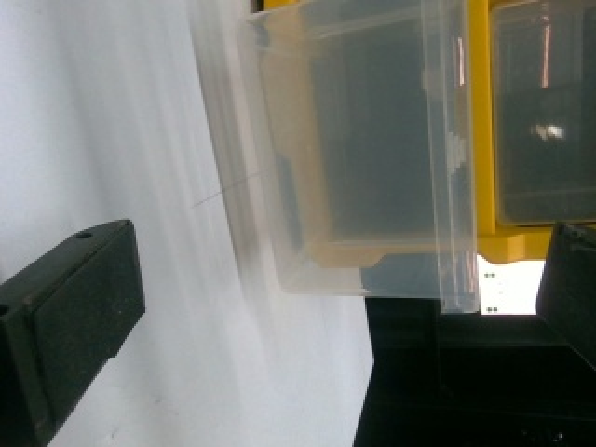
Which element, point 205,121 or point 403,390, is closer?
point 205,121

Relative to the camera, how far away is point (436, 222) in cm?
13.3

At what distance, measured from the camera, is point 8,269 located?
0.092 metres

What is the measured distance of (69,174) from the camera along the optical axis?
0.357ft

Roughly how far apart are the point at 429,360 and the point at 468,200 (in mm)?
1265

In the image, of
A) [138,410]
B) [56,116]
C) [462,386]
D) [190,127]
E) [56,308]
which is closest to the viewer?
[56,308]

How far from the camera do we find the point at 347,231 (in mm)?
155

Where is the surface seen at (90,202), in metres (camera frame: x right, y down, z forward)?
(-0.059, -0.006, 0.115)

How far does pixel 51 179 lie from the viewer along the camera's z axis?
0.340 feet

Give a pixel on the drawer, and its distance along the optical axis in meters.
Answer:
(358, 140), 0.144 meters

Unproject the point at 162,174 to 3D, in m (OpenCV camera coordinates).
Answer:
(-0.048, -0.018, 0.145)

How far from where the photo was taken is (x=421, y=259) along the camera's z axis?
0.481 ft

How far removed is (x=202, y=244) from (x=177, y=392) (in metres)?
0.056

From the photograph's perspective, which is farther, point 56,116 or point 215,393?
point 215,393

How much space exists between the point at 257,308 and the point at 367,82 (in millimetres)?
125

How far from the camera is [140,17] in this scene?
0.138 m

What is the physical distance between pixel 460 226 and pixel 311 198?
0.182ft

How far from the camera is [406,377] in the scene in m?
1.274
